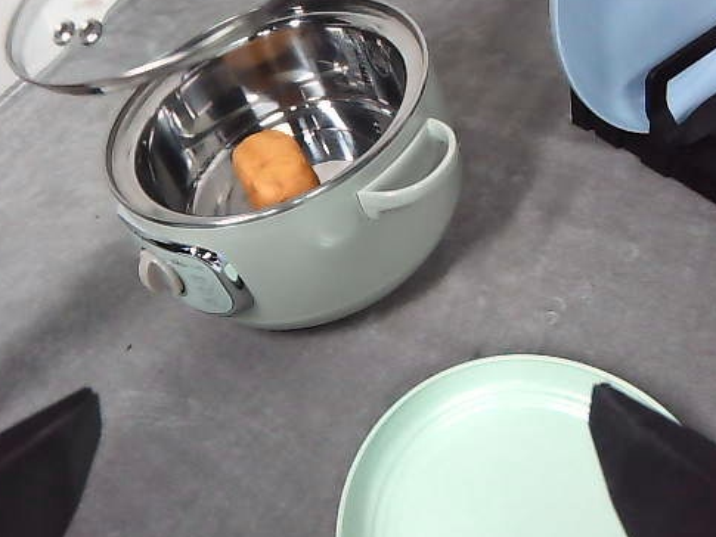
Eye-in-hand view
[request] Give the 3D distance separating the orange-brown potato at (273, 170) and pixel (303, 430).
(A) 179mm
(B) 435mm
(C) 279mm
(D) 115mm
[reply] (A)
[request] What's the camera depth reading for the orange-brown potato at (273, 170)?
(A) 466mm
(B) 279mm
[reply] (A)
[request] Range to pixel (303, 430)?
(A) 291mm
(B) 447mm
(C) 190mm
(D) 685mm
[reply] (B)
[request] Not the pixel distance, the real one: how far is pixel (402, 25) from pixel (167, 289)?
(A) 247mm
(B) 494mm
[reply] (A)
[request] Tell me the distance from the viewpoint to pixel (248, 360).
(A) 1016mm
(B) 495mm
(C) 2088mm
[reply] (B)
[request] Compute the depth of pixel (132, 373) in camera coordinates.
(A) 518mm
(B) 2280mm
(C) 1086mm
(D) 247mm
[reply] (A)
